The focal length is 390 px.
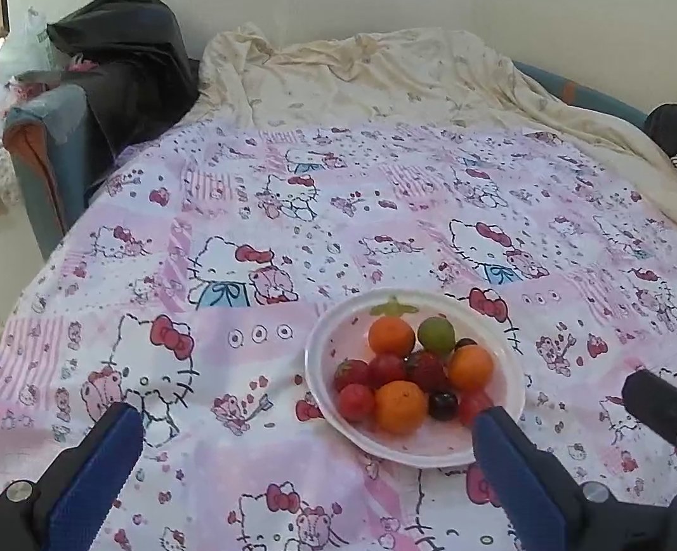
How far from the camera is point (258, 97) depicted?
1.172 metres

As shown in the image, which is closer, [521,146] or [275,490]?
[275,490]

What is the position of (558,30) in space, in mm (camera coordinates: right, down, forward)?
(843, -922, 1086)

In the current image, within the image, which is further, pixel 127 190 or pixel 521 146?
pixel 521 146

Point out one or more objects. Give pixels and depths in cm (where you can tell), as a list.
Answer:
- cream blanket (368, 72): 131.0 cm
- white plate (485, 326): 37.4 cm
- black bag (114, 65)
- pink cartoon-cat bedspread (241, 281): 38.2 cm
- dark grape (442, 405): 30.6 cm

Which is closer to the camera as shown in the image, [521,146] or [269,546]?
[269,546]

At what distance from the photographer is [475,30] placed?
4.871 feet

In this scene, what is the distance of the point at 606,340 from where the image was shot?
367 mm

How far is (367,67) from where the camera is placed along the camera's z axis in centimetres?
131.6

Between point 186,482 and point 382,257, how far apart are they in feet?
1.092

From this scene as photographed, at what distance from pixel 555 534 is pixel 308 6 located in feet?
5.579

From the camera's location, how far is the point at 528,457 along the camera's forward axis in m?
0.078

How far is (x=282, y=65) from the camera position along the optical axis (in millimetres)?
1287

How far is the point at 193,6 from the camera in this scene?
1.173m

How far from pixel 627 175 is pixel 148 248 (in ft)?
3.328

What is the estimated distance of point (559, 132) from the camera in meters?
0.966

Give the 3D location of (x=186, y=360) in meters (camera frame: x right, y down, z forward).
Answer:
(-0.127, 0.071, 0.306)

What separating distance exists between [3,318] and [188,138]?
0.683 metres
